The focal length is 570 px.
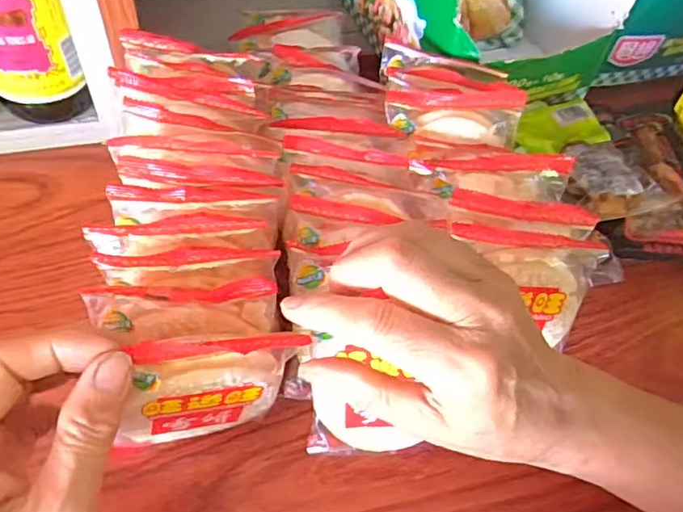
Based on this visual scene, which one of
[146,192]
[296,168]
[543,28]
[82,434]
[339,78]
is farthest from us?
[543,28]

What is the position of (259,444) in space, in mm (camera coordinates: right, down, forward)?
(-46, 106, 320)

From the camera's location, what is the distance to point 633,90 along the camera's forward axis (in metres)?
0.57

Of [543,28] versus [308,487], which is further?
[543,28]

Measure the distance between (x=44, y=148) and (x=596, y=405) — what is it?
41.9cm

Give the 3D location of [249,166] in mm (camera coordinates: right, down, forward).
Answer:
(-53, -51, 330)

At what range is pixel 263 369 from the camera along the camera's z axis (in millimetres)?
260

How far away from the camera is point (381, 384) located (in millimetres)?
238

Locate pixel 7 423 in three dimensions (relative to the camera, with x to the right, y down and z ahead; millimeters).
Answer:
(-129, 65, 223)

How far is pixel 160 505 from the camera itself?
0.29 m

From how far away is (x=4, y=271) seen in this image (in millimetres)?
370

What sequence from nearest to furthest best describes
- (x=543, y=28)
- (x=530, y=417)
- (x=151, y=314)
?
1. (x=530, y=417)
2. (x=151, y=314)
3. (x=543, y=28)

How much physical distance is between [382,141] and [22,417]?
257 millimetres

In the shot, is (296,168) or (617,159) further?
(617,159)

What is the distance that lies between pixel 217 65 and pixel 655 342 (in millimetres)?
356

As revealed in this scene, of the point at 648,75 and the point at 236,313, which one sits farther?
the point at 648,75

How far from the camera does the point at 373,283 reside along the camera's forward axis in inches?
8.99

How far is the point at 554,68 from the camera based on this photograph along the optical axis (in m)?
0.46

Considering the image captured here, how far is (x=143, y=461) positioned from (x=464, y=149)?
0.871 ft

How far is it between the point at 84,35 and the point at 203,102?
0.328 feet

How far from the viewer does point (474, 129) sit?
369 millimetres

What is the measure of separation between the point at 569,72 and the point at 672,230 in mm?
156

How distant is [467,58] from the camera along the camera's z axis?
41.4 centimetres
